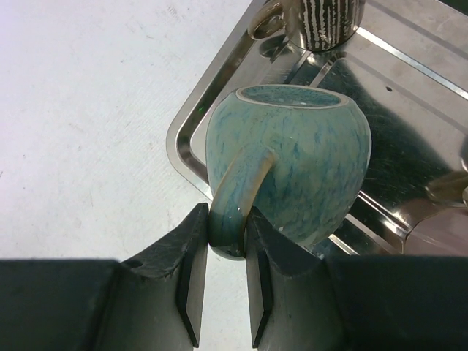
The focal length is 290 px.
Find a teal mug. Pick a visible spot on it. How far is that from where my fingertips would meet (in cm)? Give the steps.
Where the fingertips would meet: at (226, 210), depth ≈ 14.9 cm
Teal mug: at (288, 146), depth ≈ 15.4 cm
Forward = object depth - fingertip depth = 15.4 - 14.9 = 0.5 cm
Right of the fingertips ≈ 3.3 cm
Down from the fingertips ≈ -3.4 cm
Distance = √(forward² + right² + down²) = √(0.5² + 3.3² + (-3.4)²) = 4.8 cm
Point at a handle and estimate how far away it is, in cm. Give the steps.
Pixel: (246, 173)
Edges: (219, 255), (256, 143)
Size in the image = √((256 - 219)² + (255 - 143)²) = 118 px
Actual size ≈ 6.0 cm
Depth = focal length × actual size / size in the image = 290 × 6.0 / 118 = 14.7 cm
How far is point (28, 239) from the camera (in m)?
0.351
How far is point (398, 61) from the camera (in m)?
0.228
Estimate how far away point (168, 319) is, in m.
0.061
